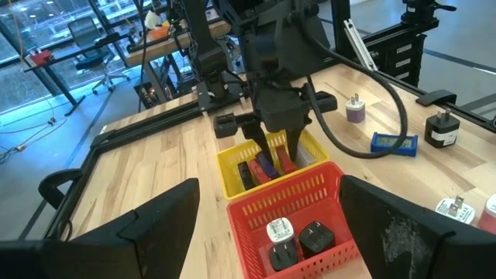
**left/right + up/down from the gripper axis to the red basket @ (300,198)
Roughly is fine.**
6 centimetres right, then 13 centimetres down

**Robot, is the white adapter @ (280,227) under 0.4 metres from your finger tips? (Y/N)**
Y

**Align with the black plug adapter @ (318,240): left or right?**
Right

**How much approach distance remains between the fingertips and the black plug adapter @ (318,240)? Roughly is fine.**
12 centimetres

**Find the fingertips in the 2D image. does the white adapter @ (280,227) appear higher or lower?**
Lower

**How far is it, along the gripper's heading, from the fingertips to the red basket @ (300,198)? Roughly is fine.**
20 centimetres

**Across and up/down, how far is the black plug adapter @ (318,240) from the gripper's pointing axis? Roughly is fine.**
6 centimetres right, then 14 centimetres down

